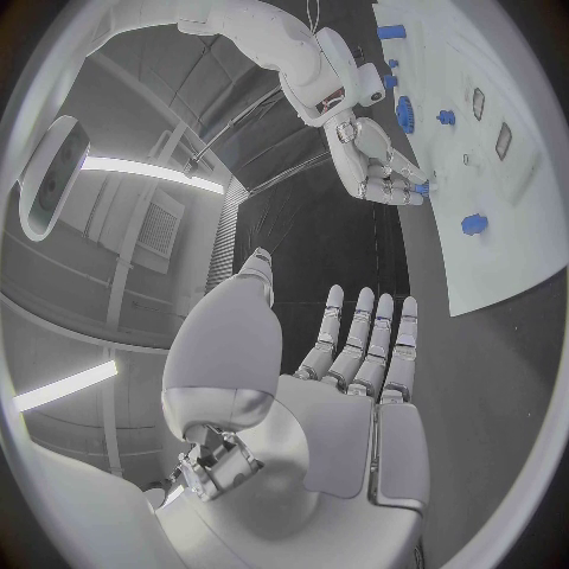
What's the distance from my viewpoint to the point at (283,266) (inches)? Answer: 41.7 in, roughly.
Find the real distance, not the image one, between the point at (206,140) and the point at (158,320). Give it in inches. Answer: roughly 75.5 in
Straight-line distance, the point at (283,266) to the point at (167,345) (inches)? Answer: Somewhere around 72.5 in.
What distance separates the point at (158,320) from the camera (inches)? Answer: Its depth is about 71.4 in.
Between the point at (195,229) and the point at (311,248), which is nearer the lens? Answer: It looks like the point at (311,248) is nearer.
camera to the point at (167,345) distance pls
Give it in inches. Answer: About 68.7 in from the camera.
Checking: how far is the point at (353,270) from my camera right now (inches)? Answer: Roughly 30.0 in from the viewpoint.
